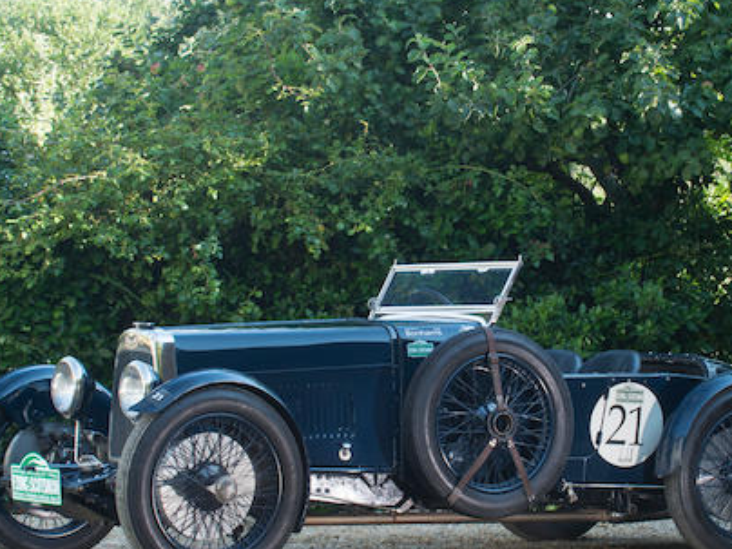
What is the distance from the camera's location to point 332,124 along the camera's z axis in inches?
406

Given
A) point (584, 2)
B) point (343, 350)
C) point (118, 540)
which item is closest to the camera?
point (343, 350)

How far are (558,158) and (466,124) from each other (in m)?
0.84

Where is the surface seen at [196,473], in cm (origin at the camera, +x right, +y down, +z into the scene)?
(-73, 86, 582)

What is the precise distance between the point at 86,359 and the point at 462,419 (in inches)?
167

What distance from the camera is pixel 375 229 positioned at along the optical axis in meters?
9.88

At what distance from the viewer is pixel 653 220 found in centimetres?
1047

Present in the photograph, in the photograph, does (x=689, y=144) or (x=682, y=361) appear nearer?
(x=682, y=361)

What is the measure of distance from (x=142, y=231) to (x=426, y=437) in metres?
4.04

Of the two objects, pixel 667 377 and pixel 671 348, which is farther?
pixel 671 348

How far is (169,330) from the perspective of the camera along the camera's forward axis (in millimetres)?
6363

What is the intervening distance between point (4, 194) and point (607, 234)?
4591 millimetres

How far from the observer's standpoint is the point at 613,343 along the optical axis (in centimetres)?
988

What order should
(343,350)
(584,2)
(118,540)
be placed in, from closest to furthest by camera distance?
(343,350) → (118,540) → (584,2)

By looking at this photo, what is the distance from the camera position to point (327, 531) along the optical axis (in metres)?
8.63

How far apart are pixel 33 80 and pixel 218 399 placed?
68.6 feet

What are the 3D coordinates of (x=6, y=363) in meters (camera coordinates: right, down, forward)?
(-2.53, 0.63, 9.58)

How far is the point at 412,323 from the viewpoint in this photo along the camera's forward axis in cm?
672

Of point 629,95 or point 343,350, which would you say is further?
point 629,95

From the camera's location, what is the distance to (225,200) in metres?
9.77

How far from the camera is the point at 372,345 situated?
6.47 meters

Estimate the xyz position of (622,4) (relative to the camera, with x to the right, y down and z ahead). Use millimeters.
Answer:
(1710, -1800, 8967)

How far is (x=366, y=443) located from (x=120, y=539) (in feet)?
7.71
